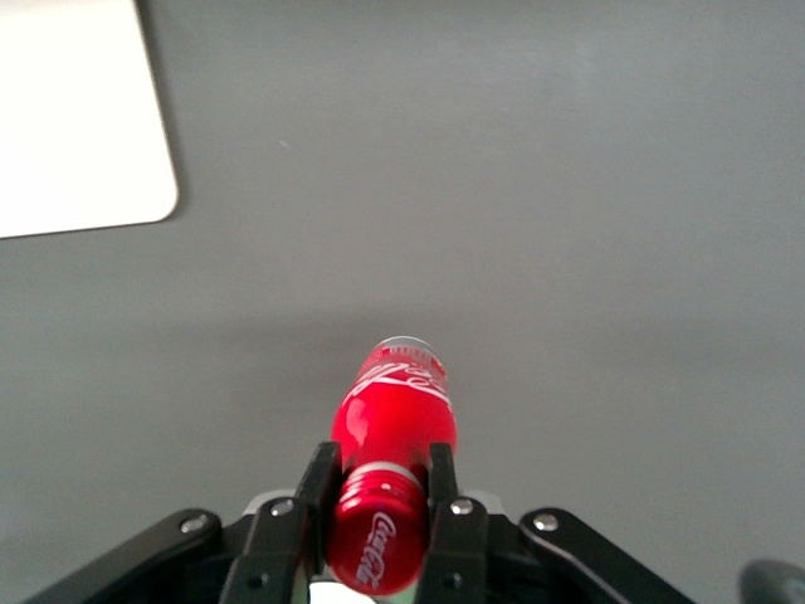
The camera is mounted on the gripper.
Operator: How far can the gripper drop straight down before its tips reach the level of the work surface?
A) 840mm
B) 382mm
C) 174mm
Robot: B
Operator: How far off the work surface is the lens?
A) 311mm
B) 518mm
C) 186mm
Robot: B
